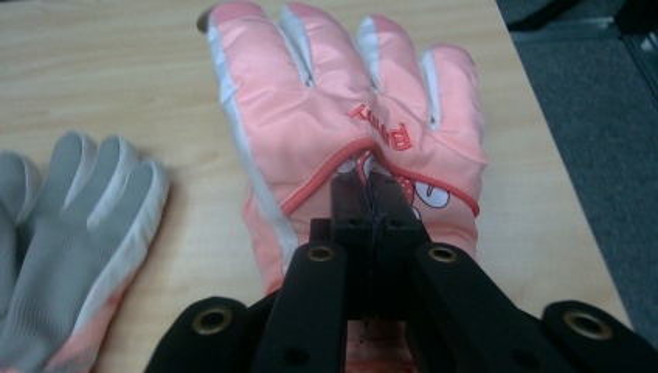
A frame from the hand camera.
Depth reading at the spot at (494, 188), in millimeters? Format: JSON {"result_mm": 201}
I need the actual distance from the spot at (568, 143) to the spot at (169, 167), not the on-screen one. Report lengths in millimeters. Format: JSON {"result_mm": 993}
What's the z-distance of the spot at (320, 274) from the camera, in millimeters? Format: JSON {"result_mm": 65}
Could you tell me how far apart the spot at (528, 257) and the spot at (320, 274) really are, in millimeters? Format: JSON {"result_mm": 159}
